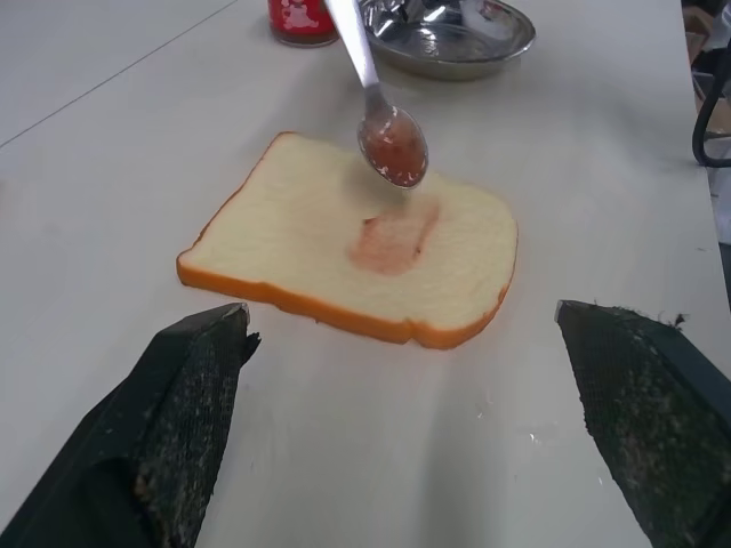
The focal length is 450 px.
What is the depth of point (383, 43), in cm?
33.4
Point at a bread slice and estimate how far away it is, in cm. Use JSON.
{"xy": [342, 256], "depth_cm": 20.3}
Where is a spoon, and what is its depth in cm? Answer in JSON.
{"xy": [388, 137], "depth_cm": 20.5}
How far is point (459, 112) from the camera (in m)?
0.312
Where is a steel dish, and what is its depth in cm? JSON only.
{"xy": [450, 35], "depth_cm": 37.6}
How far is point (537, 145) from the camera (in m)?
0.292
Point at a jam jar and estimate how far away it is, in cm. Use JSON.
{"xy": [303, 17], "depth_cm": 33.7}
